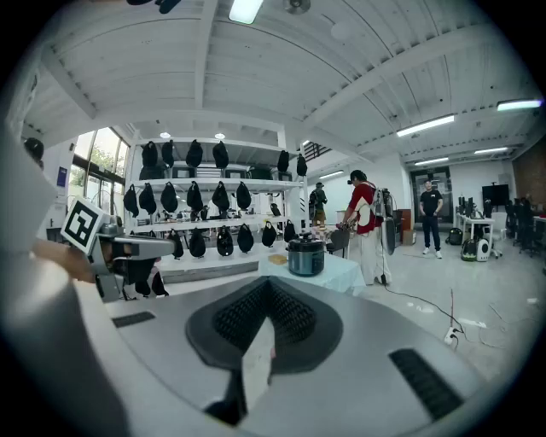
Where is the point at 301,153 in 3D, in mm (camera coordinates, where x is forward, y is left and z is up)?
(1587, -397, 818)

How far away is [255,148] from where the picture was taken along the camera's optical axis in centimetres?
137.8

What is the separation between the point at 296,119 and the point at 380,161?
350.3 cm

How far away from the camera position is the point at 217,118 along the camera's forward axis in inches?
66.24

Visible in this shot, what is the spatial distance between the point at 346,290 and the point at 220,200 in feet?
4.319

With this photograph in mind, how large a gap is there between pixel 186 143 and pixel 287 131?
1753 mm

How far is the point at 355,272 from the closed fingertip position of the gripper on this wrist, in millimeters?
1073

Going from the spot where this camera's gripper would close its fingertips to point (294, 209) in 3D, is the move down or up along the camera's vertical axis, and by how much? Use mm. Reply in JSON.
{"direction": "up", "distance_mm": 138}

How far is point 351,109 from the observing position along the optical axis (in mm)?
1771

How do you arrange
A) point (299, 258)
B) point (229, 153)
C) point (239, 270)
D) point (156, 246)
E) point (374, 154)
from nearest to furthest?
point (156, 246)
point (299, 258)
point (229, 153)
point (239, 270)
point (374, 154)

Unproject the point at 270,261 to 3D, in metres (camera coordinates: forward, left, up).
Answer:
(1.100, 0.007, -0.418)

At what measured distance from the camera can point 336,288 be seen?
0.757 metres

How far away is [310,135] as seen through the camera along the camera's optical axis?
241.8cm

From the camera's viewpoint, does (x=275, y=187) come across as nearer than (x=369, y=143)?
Yes

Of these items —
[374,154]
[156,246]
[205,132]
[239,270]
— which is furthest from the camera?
[374,154]

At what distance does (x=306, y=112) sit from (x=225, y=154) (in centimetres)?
196.4

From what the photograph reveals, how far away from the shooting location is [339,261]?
3.232 feet

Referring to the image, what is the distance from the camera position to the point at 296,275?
83.9 cm

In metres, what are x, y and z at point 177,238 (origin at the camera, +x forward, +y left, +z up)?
(0.973, 0.835, -0.211)

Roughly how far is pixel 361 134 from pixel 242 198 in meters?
3.454

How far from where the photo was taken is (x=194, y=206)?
1.038 metres

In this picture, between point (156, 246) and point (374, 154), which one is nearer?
point (156, 246)

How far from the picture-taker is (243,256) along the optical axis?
1295 mm

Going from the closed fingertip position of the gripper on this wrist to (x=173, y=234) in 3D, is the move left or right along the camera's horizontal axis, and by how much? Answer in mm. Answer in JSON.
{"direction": "left", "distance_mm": 860}

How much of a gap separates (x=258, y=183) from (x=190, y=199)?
0.704m

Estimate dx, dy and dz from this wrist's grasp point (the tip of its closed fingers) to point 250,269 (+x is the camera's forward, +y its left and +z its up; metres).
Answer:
(1.784, 0.324, -0.798)

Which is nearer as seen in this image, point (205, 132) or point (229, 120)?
point (229, 120)
